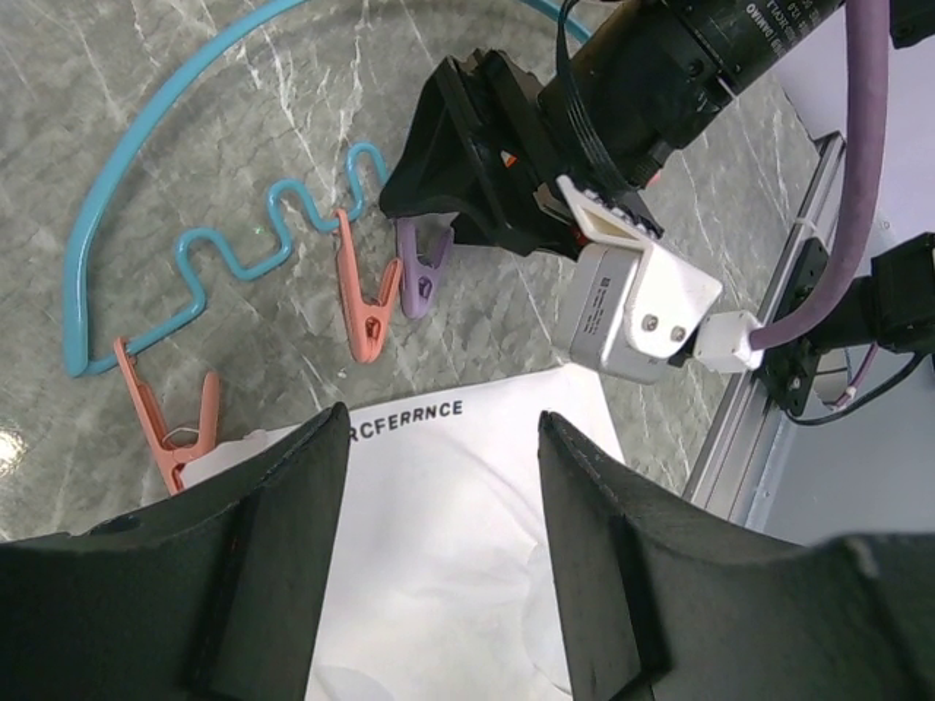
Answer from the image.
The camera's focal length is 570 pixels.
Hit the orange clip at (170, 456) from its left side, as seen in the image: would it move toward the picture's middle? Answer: yes
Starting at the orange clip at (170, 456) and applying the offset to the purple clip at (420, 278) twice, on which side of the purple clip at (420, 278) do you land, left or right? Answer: right
